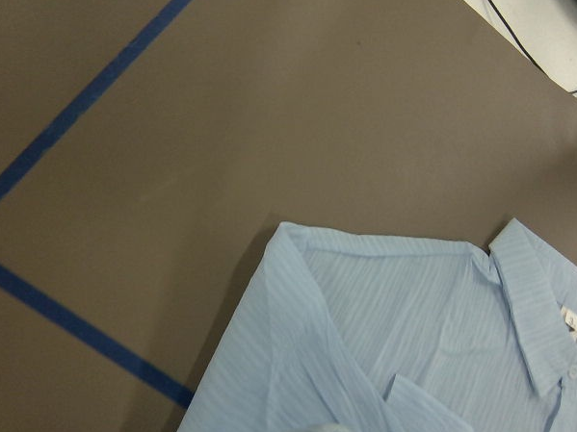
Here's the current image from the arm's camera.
* **depth to the surface at (316, 399):** 29.1 cm
* **the surface at (122, 49) vs the surface at (47, 353) nearer:** The surface at (47, 353)
* **the surface at (432, 357) depth estimate:** 32.5 cm
